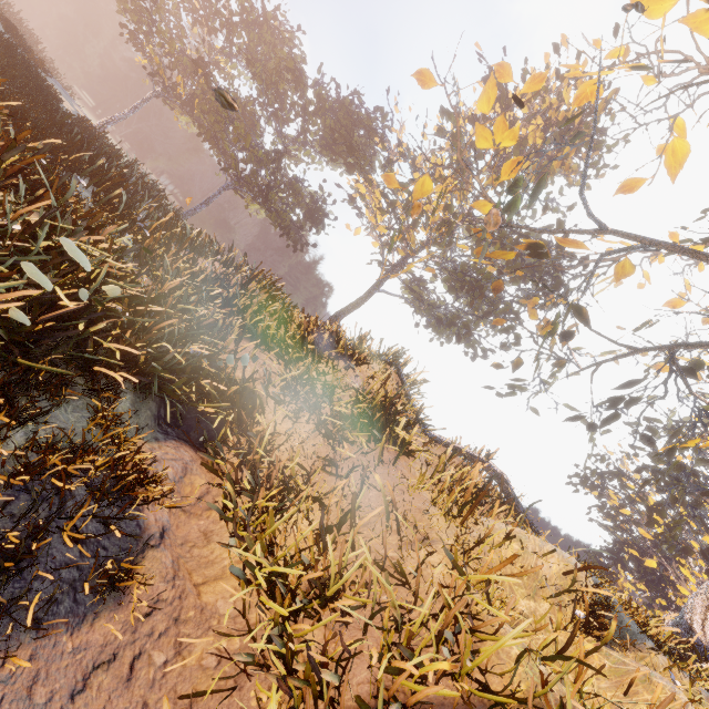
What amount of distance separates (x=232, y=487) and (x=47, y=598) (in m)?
2.70

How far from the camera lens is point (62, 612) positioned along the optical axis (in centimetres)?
354

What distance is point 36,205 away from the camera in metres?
4.98

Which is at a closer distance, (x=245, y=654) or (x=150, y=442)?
(x=245, y=654)

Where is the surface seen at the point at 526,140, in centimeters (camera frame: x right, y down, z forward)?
(1309, -1629, 2694)

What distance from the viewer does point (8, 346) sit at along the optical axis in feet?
14.9

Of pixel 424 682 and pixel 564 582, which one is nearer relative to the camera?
pixel 424 682

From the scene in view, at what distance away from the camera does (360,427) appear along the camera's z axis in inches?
351

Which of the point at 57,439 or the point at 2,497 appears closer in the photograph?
the point at 2,497

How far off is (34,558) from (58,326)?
10.2 ft

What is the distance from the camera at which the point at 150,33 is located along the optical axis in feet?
104

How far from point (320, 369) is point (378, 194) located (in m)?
20.0

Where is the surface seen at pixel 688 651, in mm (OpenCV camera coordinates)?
(9783, 8712, 10383)

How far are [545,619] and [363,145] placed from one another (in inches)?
1365

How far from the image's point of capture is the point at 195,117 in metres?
34.7

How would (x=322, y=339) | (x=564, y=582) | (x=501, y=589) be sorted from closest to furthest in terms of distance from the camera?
(x=501, y=589) → (x=564, y=582) → (x=322, y=339)

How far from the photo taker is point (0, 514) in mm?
3441

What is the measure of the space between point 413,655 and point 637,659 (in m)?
6.03

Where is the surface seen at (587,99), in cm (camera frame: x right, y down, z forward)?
(707, -774, 1074)

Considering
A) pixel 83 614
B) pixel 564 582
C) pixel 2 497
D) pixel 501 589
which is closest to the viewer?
pixel 2 497

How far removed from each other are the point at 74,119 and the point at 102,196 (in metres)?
11.3

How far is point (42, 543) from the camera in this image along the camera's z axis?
335 cm

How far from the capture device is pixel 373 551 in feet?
19.9
